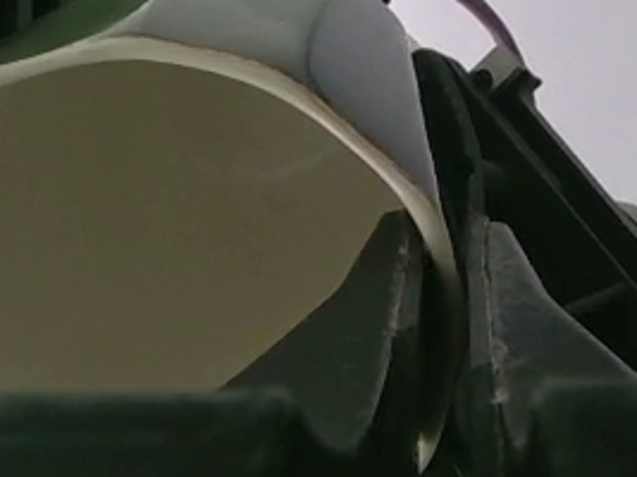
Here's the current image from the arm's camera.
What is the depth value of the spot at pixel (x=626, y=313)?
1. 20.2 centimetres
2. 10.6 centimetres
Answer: 1
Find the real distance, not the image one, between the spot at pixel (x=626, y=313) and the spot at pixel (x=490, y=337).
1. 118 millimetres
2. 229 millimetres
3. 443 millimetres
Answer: 1
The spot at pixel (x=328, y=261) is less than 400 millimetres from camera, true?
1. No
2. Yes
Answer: 2
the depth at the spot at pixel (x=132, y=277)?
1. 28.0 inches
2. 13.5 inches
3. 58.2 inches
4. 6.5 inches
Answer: 4
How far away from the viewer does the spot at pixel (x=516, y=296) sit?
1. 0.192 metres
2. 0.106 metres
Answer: 2
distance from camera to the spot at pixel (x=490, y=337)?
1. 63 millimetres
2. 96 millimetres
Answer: 2
